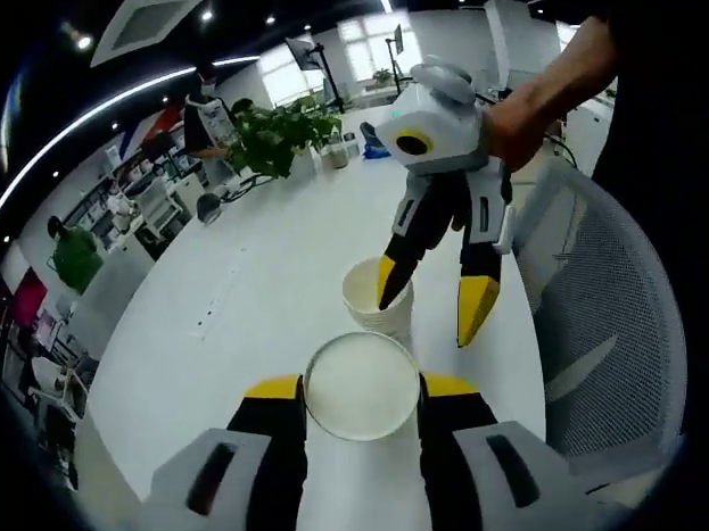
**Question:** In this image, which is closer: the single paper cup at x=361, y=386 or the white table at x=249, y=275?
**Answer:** the single paper cup

